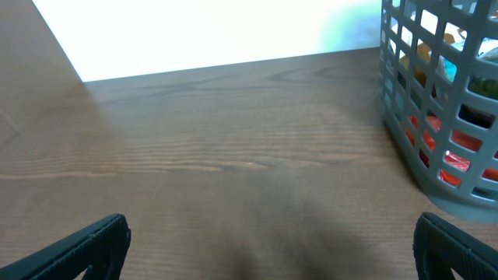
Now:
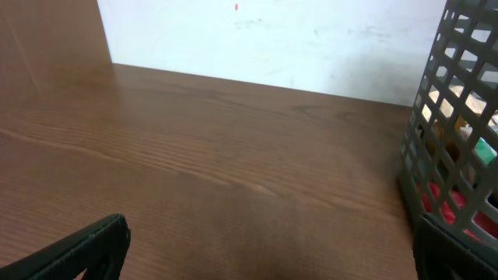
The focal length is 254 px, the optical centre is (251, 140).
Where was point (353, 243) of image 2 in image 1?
[349, 193]
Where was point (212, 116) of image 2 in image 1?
[190, 108]
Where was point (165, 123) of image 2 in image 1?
[146, 127]
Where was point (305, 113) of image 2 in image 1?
[282, 80]
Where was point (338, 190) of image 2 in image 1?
[327, 146]
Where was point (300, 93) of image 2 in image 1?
[274, 62]
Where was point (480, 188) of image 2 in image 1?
[449, 106]
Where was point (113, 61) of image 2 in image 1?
[83, 80]
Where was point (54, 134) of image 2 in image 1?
[42, 166]
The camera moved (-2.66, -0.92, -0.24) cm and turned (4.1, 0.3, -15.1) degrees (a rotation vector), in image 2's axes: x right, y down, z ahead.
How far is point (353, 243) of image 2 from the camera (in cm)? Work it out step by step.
Match in image 1: (349, 193)
Lens distortion: small
Without the rotation = (349, 193) rotated by (-4.1, -0.3, 15.1) degrees = (330, 236)
Disparity in x = 330 - 353 = -23 px
Pixels from centre = 330 - 251 = 79 px
Depth = (focal length * move right - pixels from centre * move ahead) / disparity = (254 * (-2.66) - 79 * (-0.24)) / (-23) = (-675.64 - (-18.96)) / (-23) = -656.68 / (-23) = 28.6 cm
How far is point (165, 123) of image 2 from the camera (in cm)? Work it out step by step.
Match in image 1: (146, 127)
Lens distortion: small
Without the rotation = (146, 127) rotated by (-4.1, -0.3, 15.1) degrees = (150, 118)
Disparity in x = 150 - 165 = -15 px
Pixels from centre = 150 - 251 = -101 px
Depth = (focal length * move right - pixels from centre * move ahead) / disparity = (254 * (-2.66) - (-101) * (-0.24)) / (-15) = (-675.64 - 24.24) / (-15) = -699.88 / (-15) = 46.7 cm
